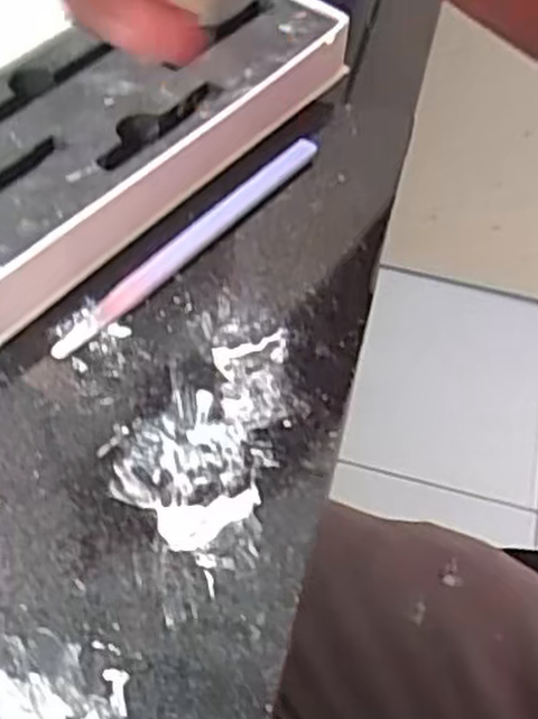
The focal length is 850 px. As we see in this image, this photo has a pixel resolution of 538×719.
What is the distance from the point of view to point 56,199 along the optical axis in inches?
11.36

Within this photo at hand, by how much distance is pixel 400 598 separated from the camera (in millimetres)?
504

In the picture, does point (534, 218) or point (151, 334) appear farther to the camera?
point (534, 218)

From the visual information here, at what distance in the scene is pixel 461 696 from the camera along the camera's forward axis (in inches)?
18.20

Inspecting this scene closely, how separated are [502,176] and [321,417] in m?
1.05

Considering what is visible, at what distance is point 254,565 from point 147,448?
50 millimetres

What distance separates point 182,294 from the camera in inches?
11.67

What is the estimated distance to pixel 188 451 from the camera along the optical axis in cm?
25.5

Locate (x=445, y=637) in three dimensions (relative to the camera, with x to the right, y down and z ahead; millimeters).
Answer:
(101, 161, 487)

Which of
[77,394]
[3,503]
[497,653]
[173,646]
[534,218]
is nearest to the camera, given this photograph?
[173,646]

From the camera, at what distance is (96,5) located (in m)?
0.19

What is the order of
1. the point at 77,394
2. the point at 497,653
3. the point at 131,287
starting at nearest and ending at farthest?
the point at 77,394 < the point at 131,287 < the point at 497,653

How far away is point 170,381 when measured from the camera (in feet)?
0.90

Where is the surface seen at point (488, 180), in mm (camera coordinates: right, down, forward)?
(299, -244, 1243)

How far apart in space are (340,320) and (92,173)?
0.329ft

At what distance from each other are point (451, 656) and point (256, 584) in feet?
0.96

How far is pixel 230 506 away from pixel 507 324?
119.1cm

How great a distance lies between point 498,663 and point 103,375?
320 mm

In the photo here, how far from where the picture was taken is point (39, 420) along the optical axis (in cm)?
25.8

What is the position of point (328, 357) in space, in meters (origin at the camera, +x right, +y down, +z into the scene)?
(0.019, 0.000, 0.285)

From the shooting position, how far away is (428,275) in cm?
136.6

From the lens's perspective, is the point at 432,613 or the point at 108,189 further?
the point at 432,613

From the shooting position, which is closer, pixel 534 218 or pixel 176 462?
pixel 176 462
